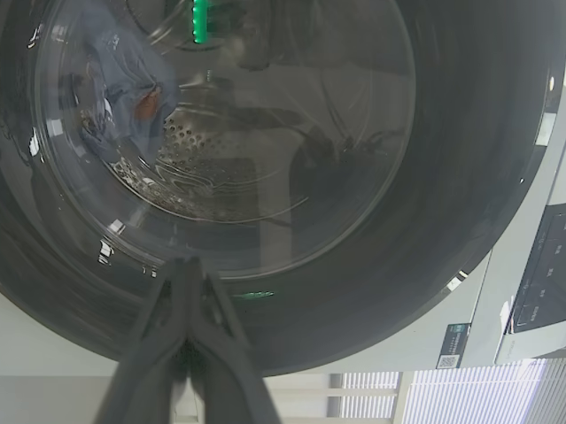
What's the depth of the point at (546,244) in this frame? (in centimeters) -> About 44.5 centimeters
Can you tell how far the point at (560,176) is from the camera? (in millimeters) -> About 412 millimeters
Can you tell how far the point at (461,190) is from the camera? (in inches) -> About 14.5 inches
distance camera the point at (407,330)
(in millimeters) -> About 478 millimeters
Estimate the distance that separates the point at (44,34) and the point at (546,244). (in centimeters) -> About 47.7 centimeters
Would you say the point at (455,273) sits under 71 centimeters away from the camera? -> Yes
